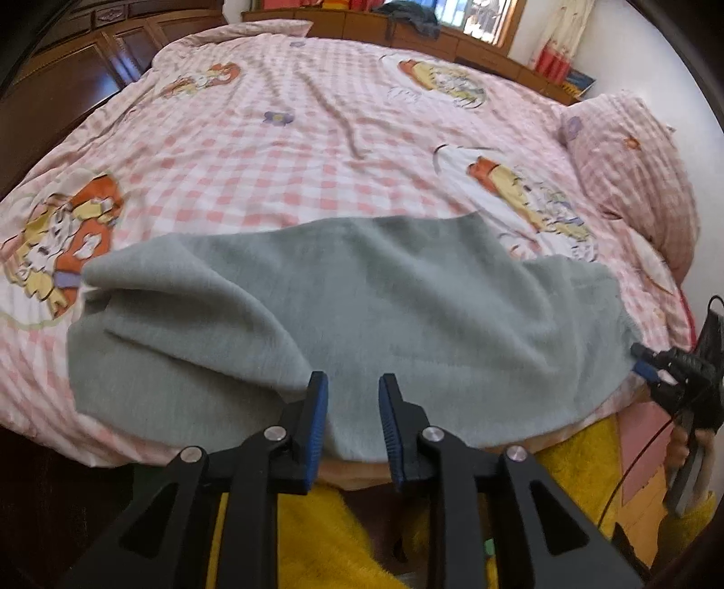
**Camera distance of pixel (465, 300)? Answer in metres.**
Roughly 0.217 metres.

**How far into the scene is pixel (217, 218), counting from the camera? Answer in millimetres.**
Pixel (217, 218) sits about 229 millimetres away.

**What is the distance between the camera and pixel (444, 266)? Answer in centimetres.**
I'd estimate 23.0 centimetres.

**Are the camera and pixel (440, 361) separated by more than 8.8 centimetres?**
Yep

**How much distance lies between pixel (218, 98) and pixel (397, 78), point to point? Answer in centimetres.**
Best guess: 48.5 centimetres.

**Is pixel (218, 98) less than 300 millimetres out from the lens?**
Nope

